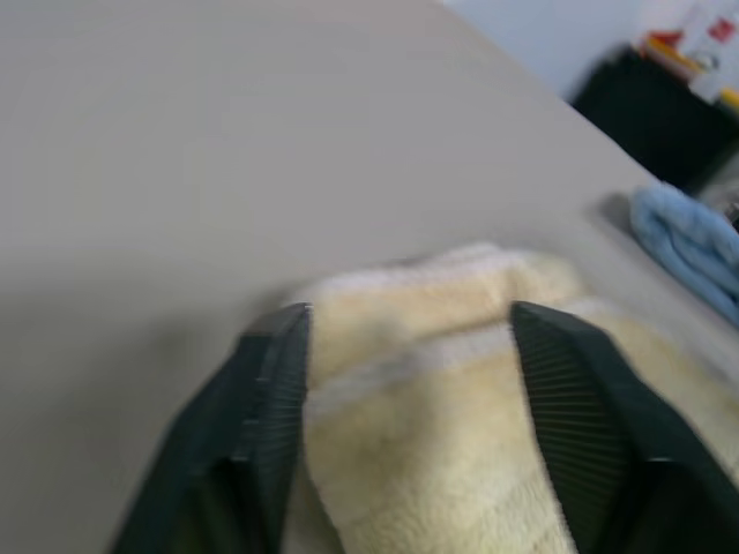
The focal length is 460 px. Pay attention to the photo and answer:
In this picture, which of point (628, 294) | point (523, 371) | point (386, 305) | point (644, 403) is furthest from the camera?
point (628, 294)

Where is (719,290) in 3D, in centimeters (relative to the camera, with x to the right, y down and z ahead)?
(28.7, 0.9, 36.9)

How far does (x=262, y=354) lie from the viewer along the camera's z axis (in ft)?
0.245

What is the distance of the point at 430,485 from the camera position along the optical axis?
107mm

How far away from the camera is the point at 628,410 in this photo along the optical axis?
0.064 m

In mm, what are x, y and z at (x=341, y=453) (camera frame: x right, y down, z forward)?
(-7, 43, 113)

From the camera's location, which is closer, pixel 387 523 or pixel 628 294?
pixel 387 523

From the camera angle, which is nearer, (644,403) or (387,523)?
(644,403)

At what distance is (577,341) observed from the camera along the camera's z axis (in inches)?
3.04

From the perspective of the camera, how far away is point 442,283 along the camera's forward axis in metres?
0.176

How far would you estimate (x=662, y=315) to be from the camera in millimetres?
325

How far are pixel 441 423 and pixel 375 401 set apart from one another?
0.018 m

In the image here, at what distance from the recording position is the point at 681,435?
0.203 feet

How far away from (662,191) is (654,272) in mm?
72

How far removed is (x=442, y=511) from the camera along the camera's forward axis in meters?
0.104

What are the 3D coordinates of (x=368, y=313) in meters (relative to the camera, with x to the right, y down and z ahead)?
(0.000, 0.011, 0.146)

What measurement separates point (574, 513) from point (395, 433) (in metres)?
0.051

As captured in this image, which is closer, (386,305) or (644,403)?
(644,403)

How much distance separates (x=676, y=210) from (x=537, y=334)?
362 millimetres

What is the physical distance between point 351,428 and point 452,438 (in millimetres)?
26

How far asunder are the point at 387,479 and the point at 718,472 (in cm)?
7.0

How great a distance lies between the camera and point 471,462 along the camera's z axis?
0.116 meters

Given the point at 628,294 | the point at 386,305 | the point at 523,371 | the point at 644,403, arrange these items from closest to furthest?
the point at 644,403 < the point at 523,371 < the point at 386,305 < the point at 628,294
